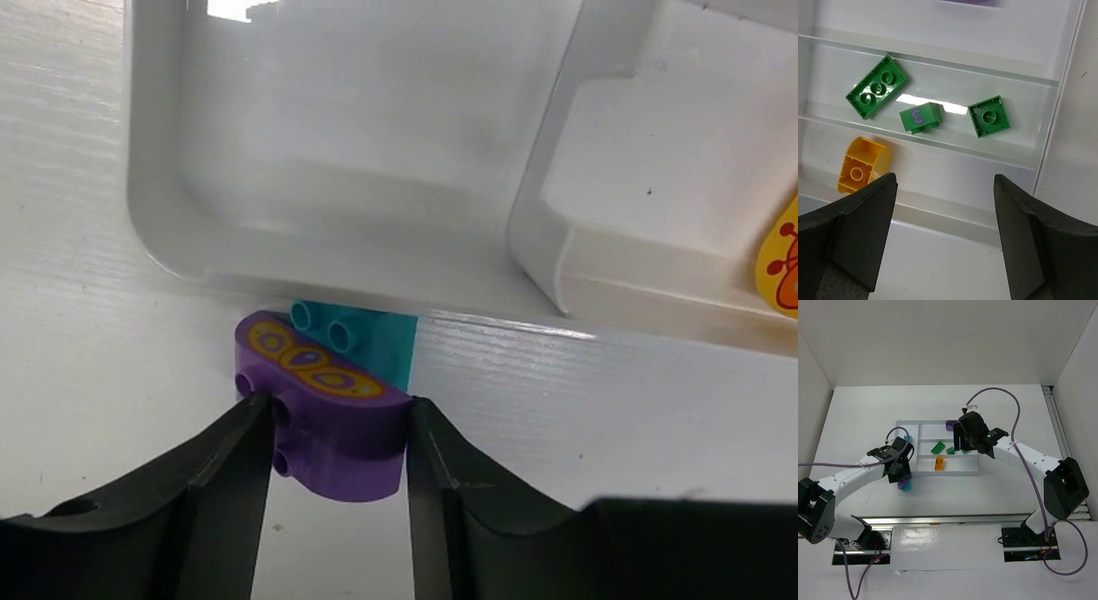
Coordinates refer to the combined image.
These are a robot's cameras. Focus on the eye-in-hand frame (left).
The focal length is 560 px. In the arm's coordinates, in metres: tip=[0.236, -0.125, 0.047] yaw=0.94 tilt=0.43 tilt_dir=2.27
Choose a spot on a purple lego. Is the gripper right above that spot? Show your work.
Purple lego: at (324, 412)
Where the gripper would land: (333, 407)
Gap right in the image: about -0.003 m
Gap up in the image: about 0.007 m
Image right, in the arm's axes = (cos(yaw), sin(yaw)) = (cos(0.94), sin(0.94)) = (0.590, 0.808)
Image up, in the arm's axes = (-sin(yaw), cos(yaw)) = (-0.808, 0.590)
Move = gap right * image right + gap up * image up = -0.003 * (0.590, 0.808) + 0.007 * (-0.808, 0.590) = (-0.007, 0.002) m
New position = tip + move = (0.236, -0.125) + (-0.007, 0.002) = (0.229, -0.123) m
Distance to move = sqrt((-0.007)^2 + 0.002^2) = 0.007 m
Lined up (within 0.02 m)? 0.007 < 0.02, so yes
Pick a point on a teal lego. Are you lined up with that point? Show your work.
Teal lego: at (364, 334)
Where the gripper would land: (333, 407)
Gap right in the image: about 0.010 m
Gap up in the image: about 0.017 m
Image right, in the arm's axes = (cos(yaw), sin(yaw)) = (cos(0.94), sin(0.94)) = (0.590, 0.808)
Image up, in the arm's axes = (-sin(yaw), cos(yaw)) = (-0.808, 0.590)
Move = gap right * image right + gap up * image up = 0.010 * (0.590, 0.808) + 0.017 * (-0.808, 0.590) = (-0.008, 0.018) m
New position = tip + move = (0.236, -0.125) + (-0.008, 0.018) = (0.228, -0.107) m
Distance to move = sqrt((-0.008)^2 + 0.018^2) = 0.01970 m
Lined up (within 0.02 m)? 0.01970 < 0.02, so yes
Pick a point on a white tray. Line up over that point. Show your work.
White tray: at (188, 261)
Where the gripper would land: (333, 407)
Gap right in the image: about -0.032 m
Gap up in the image: about 0.042 m
Image right, in the arm's axes = (cos(yaw), sin(yaw)) = (cos(0.94), sin(0.94)) = (0.590, 0.808)
Image up, in the arm's axes = (-sin(yaw), cos(yaw)) = (-0.808, 0.590)
Move = gap right * image right + gap up * image up = -0.032 * (0.590, 0.808) + 0.042 * (-0.808, 0.590) = (-0.053, -0.001) m
New position = tip + move = (0.236, -0.125) + (-0.053, -0.001) = (0.183, -0.126) m
Distance to move = sqrt((-0.053)^2 + (-0.001)^2) = 0.053 m
Already lined up (within 0.02 m)? 0.053 >= 0.02, so no
